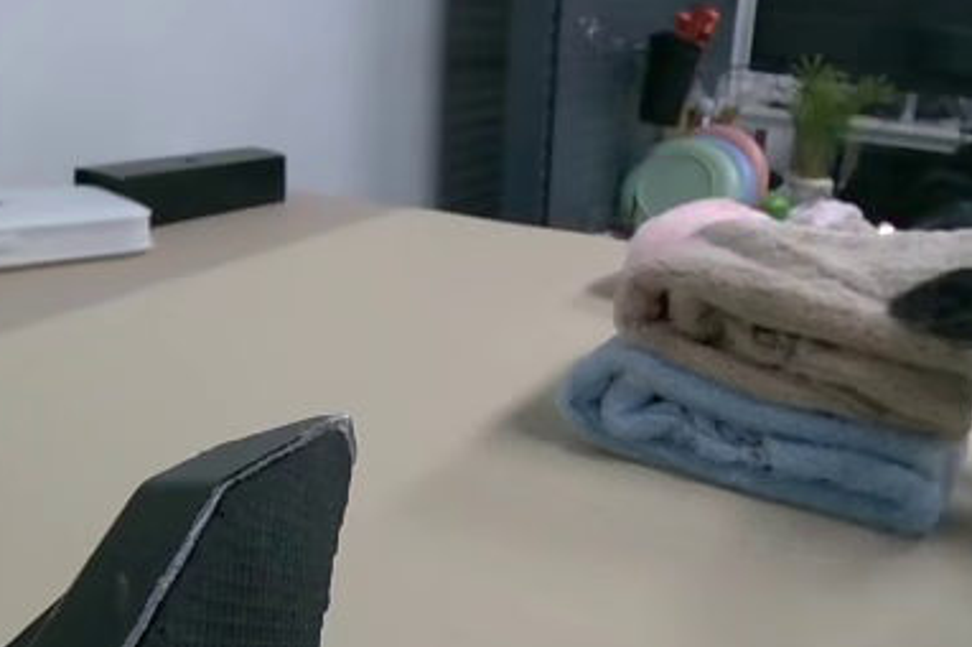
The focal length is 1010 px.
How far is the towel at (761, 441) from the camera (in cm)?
38.8
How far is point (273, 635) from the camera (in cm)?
8.1
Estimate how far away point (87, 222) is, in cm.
59.5
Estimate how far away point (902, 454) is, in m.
0.364
